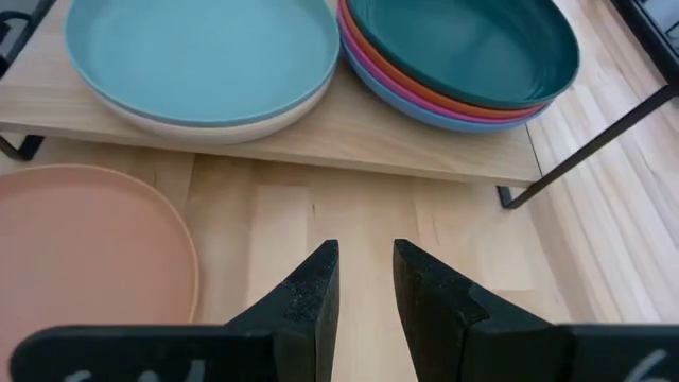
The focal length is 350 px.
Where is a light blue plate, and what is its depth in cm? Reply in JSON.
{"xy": [202, 63], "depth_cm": 26.3}
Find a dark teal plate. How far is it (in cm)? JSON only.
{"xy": [484, 49], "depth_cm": 30.5}
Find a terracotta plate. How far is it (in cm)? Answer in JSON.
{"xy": [100, 260], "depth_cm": 22.5}
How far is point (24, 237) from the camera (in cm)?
22.3
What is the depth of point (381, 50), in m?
0.239
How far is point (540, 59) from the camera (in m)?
0.303
